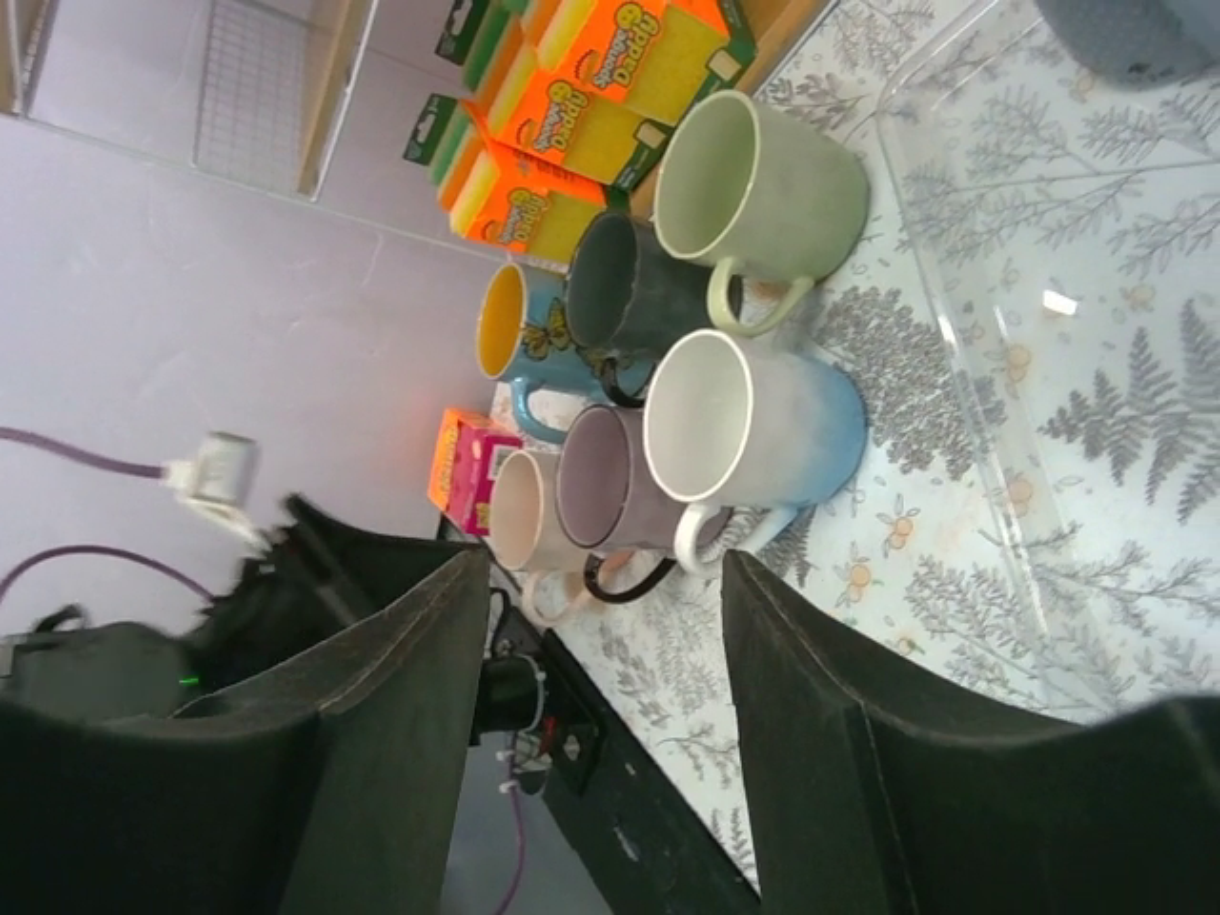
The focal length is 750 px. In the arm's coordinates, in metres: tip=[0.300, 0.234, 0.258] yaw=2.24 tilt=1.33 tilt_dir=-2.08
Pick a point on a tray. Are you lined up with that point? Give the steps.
Tray: at (1060, 191)
Going straight down, the gripper lands at: (1164, 600)
Gap right in the image ≈ -0.010 m
Gap up in the image ≈ 0.175 m
Image right, in the arm's axes = (cos(yaw), sin(yaw)) = (cos(2.24), sin(2.24)) = (-0.620, 0.784)
Image up, in the arm's axes = (-sin(yaw), cos(yaw)) = (-0.784, -0.620)
Move = gap right · image right + gap up · image up = -0.010 · (-0.620, 0.784) + 0.175 · (-0.784, -0.620) = (-0.131, -0.116) m
New position = tip + move = (0.300, 0.234) + (-0.131, -0.116) = (0.169, 0.118) m
Length of the move = √((-0.131)² + (-0.116)²) = 0.175 m
Lined up (within 0.02 m)? 0.175 ≥ 0.02, so no
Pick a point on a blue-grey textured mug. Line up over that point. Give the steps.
Blue-grey textured mug: at (527, 347)
Going straight down, the gripper lands at: (1164, 600)
Gap right in the image ≈ -0.307 m
Gap up in the image ≈ 0.181 m
Image right, in the arm's axes = (cos(yaw), sin(yaw)) = (cos(2.24), sin(2.24)) = (-0.620, 0.784)
Image up, in the arm's axes = (-sin(yaw), cos(yaw)) = (-0.784, -0.620)
Move = gap right · image right + gap up · image up = -0.307 · (-0.620, 0.784) + 0.181 · (-0.784, -0.620) = (0.048, -0.353) m
New position = tip + move = (0.300, 0.234) + (0.048, -0.353) = (0.348, -0.119) m
Length of the move = √(0.048² + (-0.353)²) = 0.356 m
Lined up to begin with (within 0.02 m)? 0.356 ≥ 0.02, so no
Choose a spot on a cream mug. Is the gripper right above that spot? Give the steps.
Cream mug: at (759, 195)
Going straight down, the gripper lands at: (1164, 600)
Gap right in the image ≈ -0.109 m
Gap up in the image ≈ 0.199 m
Image right, in the arm's axes = (cos(yaw), sin(yaw)) = (cos(2.24), sin(2.24)) = (-0.620, 0.784)
Image up, in the arm's axes = (-sin(yaw), cos(yaw)) = (-0.784, -0.620)
Move = gap right · image right + gap up · image up = -0.109 · (-0.620, 0.784) + 0.199 · (-0.784, -0.620) = (-0.088, -0.209) m
New position = tip + move = (0.300, 0.234) + (-0.088, -0.209) = (0.212, 0.025) m
Length of the move = √((-0.088)² + (-0.209)²) = 0.227 m
Lined up (within 0.02 m)? 0.227 ≥ 0.02, so no
